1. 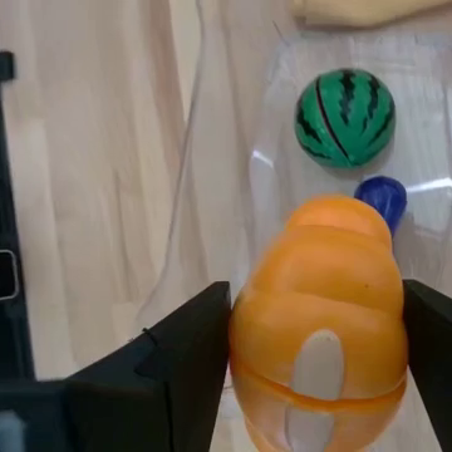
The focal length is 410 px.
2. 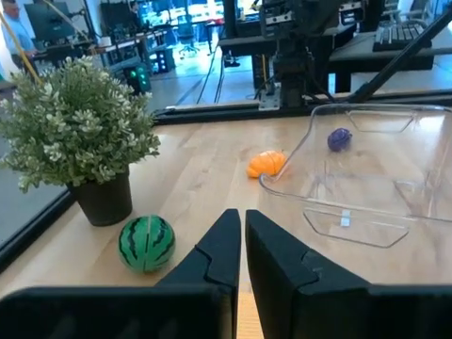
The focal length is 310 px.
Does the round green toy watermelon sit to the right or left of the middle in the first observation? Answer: Right
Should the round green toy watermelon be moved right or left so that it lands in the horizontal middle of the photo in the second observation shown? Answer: Right
